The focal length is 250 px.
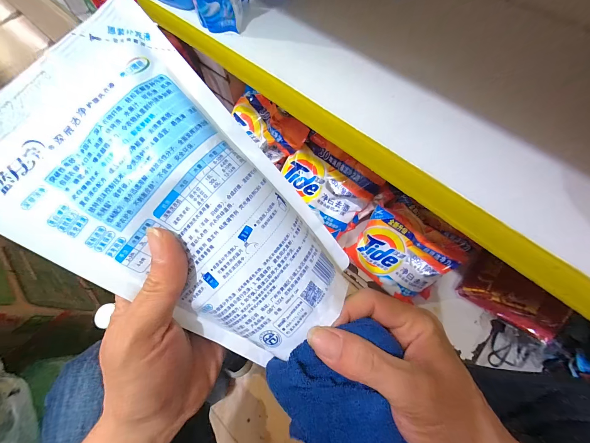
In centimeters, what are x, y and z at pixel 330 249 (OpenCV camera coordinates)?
(2.7, 2.1, 19.5)

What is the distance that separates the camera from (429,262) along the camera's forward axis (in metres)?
0.52

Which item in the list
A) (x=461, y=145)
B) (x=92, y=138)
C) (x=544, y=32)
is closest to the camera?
(x=92, y=138)

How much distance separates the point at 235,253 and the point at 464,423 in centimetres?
15.5

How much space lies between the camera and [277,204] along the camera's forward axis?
0.16m

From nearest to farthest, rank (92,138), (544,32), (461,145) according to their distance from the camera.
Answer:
(92,138), (461,145), (544,32)

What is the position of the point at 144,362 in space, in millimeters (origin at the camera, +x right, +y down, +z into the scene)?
(-79, 74, 133)

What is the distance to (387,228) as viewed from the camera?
55.0 centimetres

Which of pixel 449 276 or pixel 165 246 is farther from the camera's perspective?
pixel 449 276

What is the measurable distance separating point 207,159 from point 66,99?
74 millimetres

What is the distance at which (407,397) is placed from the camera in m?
0.14

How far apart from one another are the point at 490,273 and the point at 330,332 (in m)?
0.56

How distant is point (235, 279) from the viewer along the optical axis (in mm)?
152

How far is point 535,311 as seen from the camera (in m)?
0.48

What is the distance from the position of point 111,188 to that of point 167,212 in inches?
1.13

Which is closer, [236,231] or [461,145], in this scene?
[236,231]

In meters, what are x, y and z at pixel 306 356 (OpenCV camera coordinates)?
(0.007, 0.083, 0.156)

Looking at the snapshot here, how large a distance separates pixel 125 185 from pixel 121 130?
0.095 ft

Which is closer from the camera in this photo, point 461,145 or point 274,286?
point 274,286

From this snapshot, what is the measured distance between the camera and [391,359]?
14.7cm

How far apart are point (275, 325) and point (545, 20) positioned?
0.82 metres

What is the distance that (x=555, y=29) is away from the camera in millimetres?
512

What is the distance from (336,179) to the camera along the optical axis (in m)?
0.60
